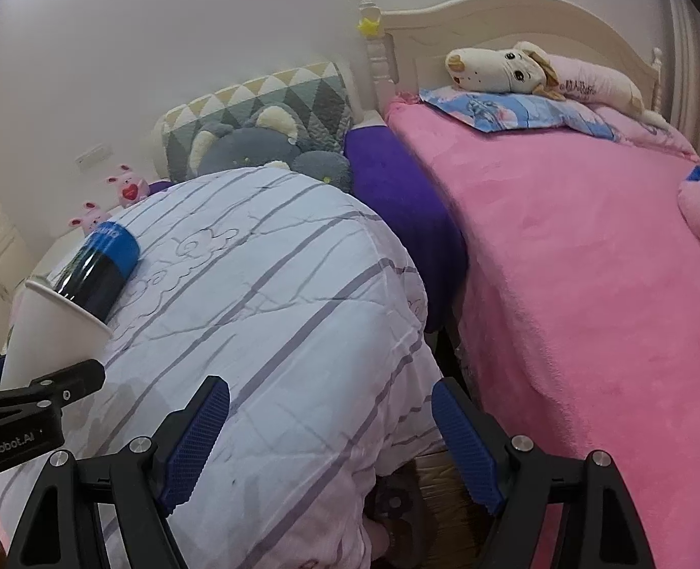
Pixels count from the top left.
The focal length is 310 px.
* **patterned pillow (x, y):** (319, 104)
